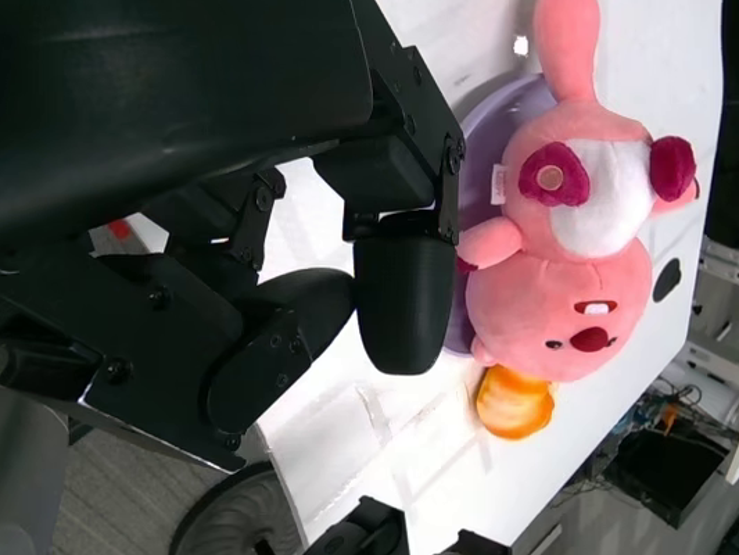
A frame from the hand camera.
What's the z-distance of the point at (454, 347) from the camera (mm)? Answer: Roughly 399 mm
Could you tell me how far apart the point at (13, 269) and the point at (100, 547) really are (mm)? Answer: Roughly 1218 mm
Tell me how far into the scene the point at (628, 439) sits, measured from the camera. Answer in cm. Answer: Roughly 247.2 cm
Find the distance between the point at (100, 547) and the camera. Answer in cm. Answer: Roughly 106.2 cm
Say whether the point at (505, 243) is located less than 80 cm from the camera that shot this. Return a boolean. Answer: True
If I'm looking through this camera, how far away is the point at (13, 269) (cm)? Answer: Roughly 6.6 cm
